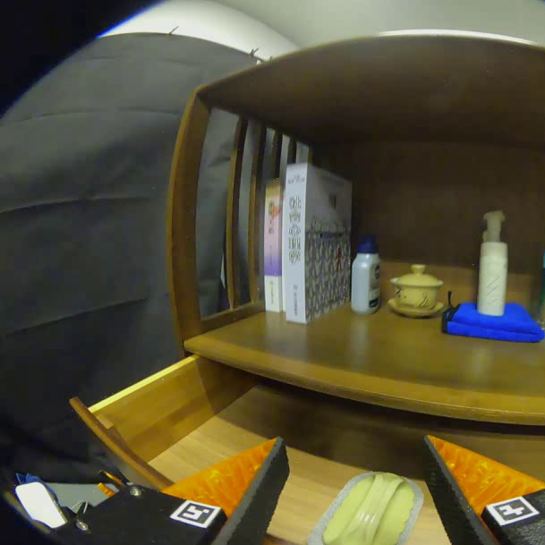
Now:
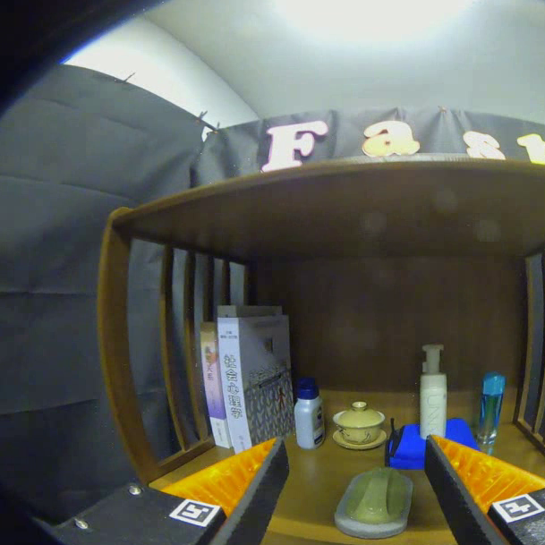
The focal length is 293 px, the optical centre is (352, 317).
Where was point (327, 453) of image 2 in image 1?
[380, 319]
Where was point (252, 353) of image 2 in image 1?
[317, 200]
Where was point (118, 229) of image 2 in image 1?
[201, 97]
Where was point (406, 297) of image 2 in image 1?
[468, 177]
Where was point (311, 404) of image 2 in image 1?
[370, 260]
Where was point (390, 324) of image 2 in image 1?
[452, 201]
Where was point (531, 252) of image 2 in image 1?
out of view
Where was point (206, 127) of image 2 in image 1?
[259, 56]
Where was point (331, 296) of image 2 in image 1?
[395, 173]
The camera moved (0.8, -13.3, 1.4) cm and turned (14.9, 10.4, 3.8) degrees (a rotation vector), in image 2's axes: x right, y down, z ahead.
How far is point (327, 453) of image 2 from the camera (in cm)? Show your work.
Same point in image 1: (380, 319)
Lens distortion: too large to triangulate
Depth: about 42.0 cm
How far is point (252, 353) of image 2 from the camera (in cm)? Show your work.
Same point in image 1: (317, 200)
Lens distortion: too large to triangulate
Depth: about 38.2 cm
